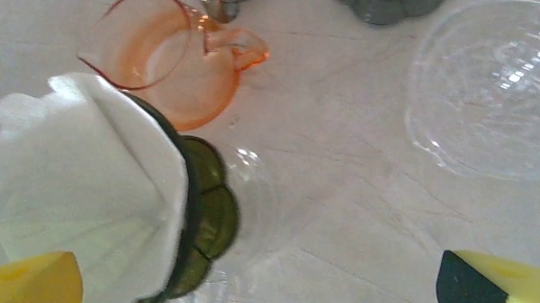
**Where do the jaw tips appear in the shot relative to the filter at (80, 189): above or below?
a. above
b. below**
b

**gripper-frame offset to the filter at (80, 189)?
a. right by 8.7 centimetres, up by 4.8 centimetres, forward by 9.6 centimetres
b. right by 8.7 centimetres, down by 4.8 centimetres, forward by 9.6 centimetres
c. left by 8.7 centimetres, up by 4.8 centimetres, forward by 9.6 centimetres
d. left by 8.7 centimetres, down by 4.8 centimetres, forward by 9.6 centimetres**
d

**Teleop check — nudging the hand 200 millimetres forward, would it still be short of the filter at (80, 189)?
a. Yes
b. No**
b

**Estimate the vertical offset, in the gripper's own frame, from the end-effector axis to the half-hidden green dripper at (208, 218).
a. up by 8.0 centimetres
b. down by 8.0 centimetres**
b

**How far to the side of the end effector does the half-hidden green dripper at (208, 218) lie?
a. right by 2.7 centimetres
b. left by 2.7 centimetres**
b

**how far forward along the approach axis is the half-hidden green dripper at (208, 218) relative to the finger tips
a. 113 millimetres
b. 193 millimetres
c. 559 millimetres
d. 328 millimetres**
a

